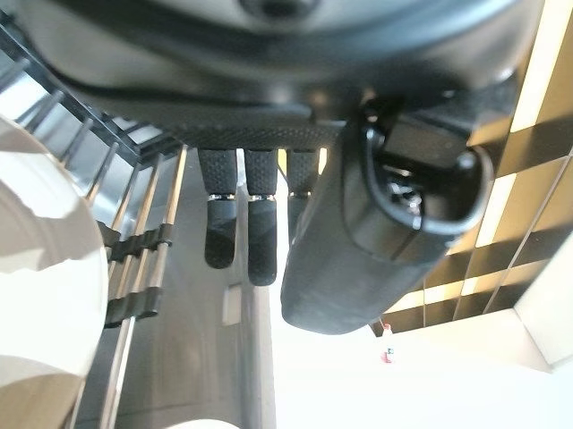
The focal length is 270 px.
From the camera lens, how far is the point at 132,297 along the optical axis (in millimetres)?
216

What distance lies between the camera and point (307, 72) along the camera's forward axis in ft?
0.15

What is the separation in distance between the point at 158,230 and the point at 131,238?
2.6 cm

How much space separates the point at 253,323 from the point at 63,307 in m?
0.16

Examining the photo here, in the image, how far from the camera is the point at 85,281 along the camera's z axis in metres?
0.20

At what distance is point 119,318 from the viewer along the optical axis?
209mm

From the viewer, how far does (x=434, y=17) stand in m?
0.04

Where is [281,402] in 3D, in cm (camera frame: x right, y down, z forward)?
(-1.5, 16.3, 25.3)

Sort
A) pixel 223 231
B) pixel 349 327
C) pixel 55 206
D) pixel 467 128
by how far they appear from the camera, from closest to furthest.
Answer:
pixel 467 128, pixel 349 327, pixel 223 231, pixel 55 206

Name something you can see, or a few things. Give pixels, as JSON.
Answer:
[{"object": "dish rack", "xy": [142, 241]}, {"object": "plate", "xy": [40, 295]}]

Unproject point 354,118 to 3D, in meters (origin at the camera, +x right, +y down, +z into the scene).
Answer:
(0.012, -0.023, 0.058)

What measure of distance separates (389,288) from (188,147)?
0.32 meters

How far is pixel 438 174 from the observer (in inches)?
2.37

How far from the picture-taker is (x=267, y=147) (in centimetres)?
10.2

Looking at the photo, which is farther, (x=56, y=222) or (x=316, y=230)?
(x=56, y=222)

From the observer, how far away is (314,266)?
2.94 inches

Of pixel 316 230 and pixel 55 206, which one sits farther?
pixel 55 206
